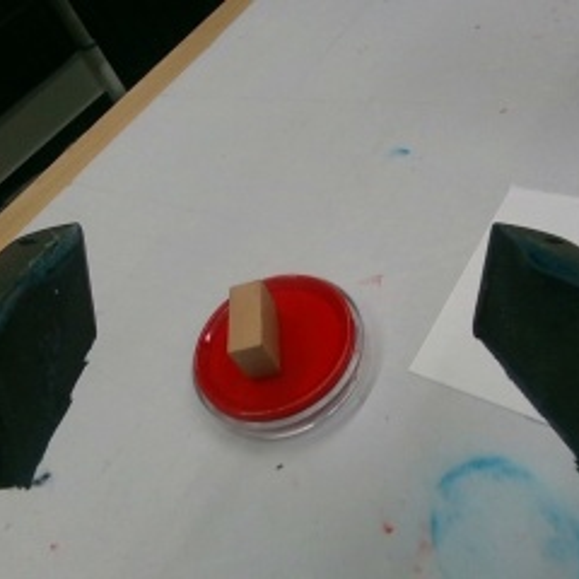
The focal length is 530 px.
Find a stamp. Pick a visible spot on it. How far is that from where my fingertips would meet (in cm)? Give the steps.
Where the fingertips would meet: pixel (281, 267), depth ≈ 10.8 cm
Stamp: pixel (254, 329), depth ≈ 21.1 cm
Forward = object depth − fingertip depth = 21.1 − 10.8 = 10.3 cm
Right of the fingertips ≈ -0.6 cm
Down from the fingertips ≈ 2.0 cm
Straight-line distance = √(forward² + right² + down²) = √(10.3² + (-0.6)² + 2.0²) = 10.5 cm
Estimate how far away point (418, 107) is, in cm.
32.4
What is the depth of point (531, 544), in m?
0.163
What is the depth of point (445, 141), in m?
0.296
